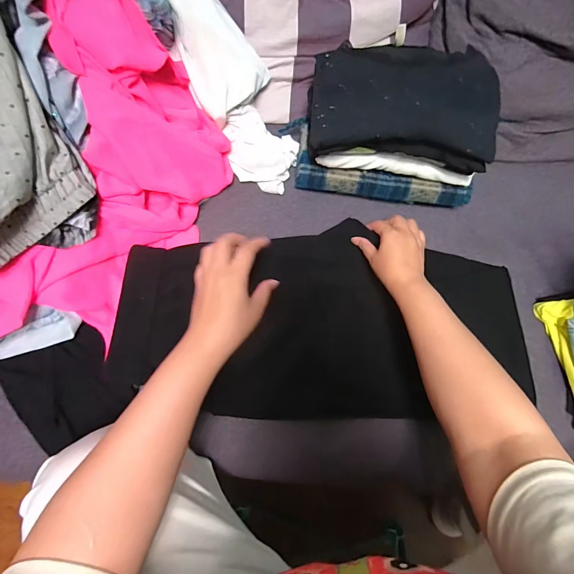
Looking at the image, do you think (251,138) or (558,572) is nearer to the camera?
(558,572)

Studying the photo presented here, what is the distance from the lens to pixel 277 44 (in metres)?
0.554

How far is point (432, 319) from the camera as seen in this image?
43.1 centimetres

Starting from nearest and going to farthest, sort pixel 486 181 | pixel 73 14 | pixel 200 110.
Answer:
pixel 73 14 → pixel 200 110 → pixel 486 181

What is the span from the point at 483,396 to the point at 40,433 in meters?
0.579

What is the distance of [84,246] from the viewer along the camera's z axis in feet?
1.602

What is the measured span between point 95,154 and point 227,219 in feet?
0.718

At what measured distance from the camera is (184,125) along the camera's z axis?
19.66 inches

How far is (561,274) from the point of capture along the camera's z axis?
576 mm

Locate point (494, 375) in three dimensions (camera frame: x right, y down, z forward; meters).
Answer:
(0.228, 0.097, 0.366)

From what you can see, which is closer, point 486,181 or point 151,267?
point 151,267

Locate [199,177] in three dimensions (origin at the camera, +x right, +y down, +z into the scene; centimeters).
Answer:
(-14.1, -17.8, 53.8)

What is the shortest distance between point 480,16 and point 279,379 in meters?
0.672

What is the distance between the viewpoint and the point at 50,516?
10.79 inches

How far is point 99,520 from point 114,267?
1.197 ft

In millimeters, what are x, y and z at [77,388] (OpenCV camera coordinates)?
(-312, 150, 502)

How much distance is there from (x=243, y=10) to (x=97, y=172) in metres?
0.352

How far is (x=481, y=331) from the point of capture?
0.582 m

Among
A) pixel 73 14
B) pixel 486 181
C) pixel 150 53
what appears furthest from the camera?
pixel 486 181

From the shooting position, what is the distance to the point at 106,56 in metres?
0.418

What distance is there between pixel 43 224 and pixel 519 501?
1.981 feet

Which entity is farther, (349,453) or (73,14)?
(349,453)

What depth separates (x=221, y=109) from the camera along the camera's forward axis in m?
0.537
